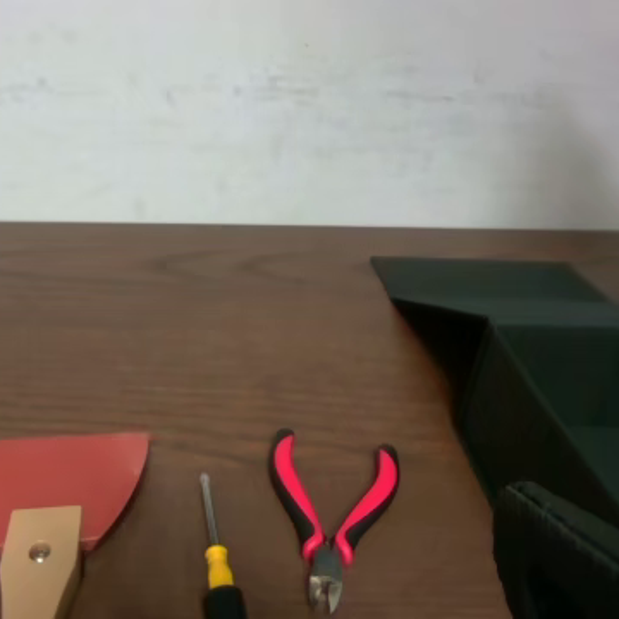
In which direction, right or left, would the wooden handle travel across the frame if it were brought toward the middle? right
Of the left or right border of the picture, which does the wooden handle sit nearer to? left
